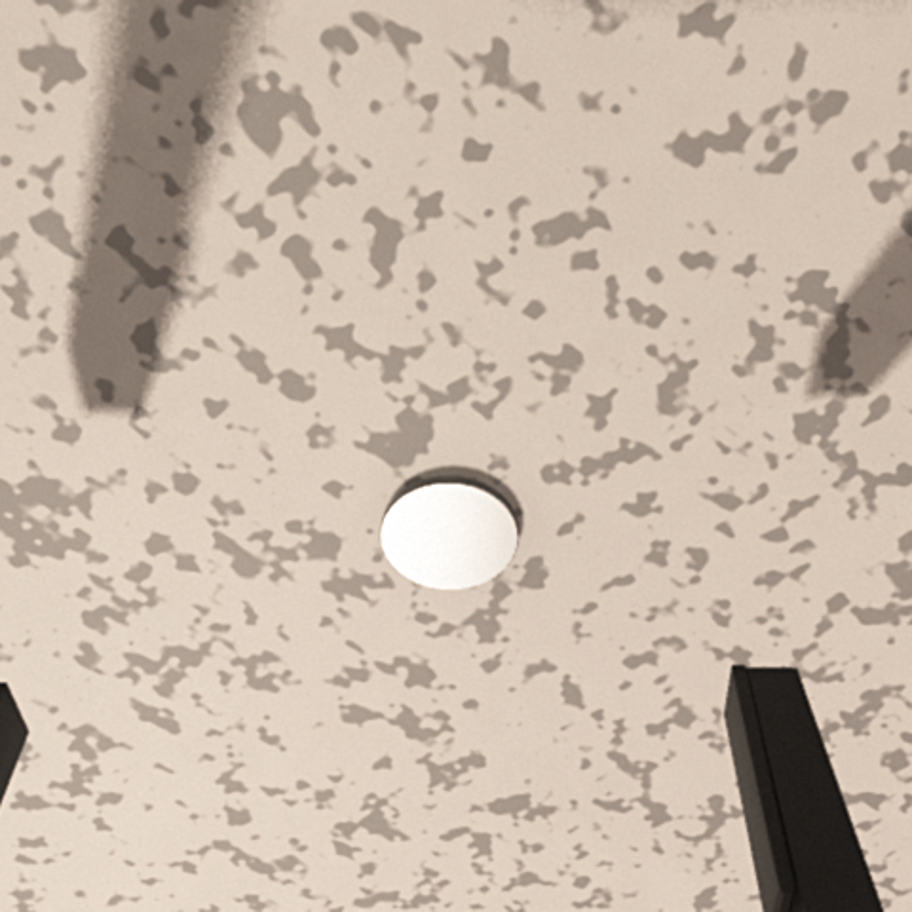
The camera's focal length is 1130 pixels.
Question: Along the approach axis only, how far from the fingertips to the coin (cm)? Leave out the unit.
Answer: 3.0

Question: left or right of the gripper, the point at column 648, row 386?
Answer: right

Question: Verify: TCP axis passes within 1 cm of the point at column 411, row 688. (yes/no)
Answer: no

